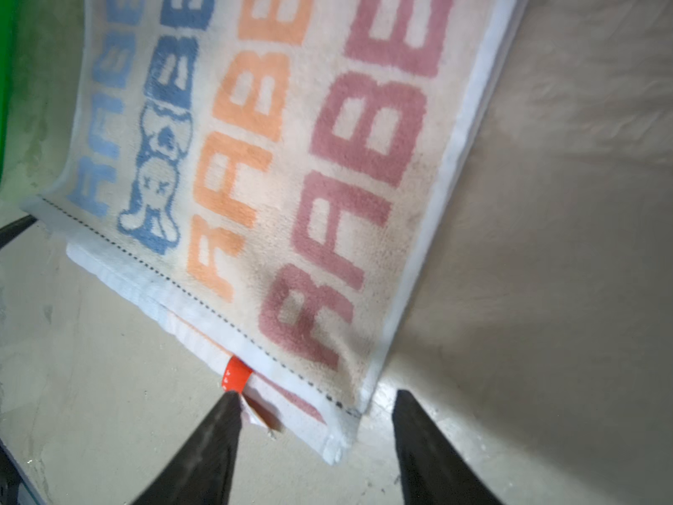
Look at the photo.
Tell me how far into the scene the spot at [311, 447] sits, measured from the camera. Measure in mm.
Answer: 141 millimetres
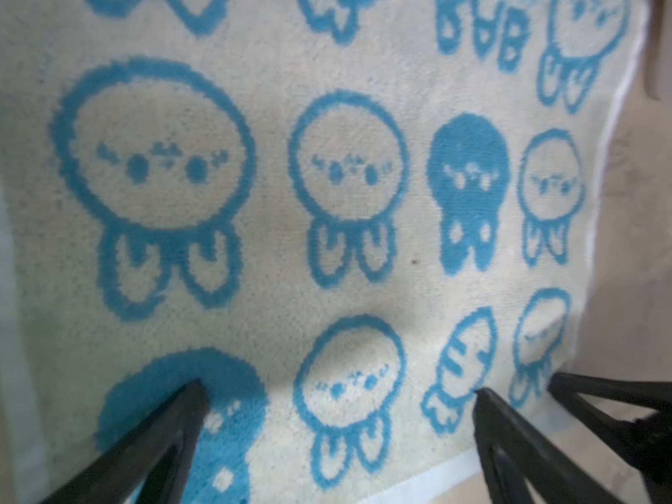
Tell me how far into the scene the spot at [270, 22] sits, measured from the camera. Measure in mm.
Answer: 92 millimetres
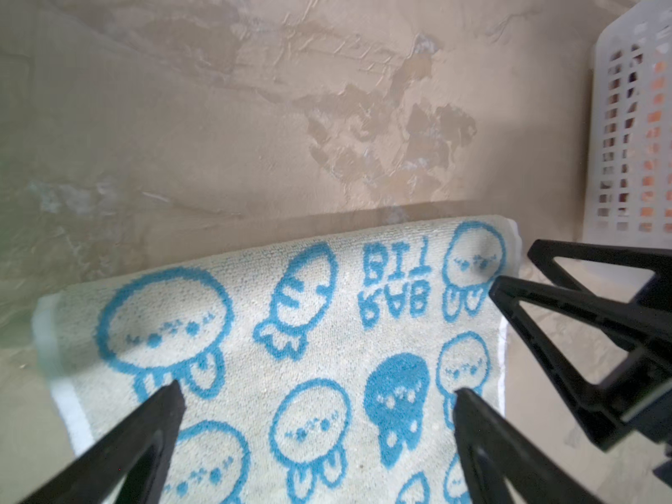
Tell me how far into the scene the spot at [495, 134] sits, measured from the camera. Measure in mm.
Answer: 215 millimetres
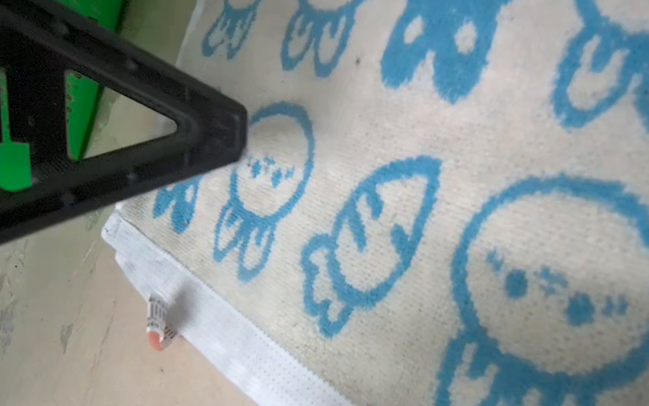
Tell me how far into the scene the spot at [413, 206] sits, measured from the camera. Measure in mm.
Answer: 133 millimetres
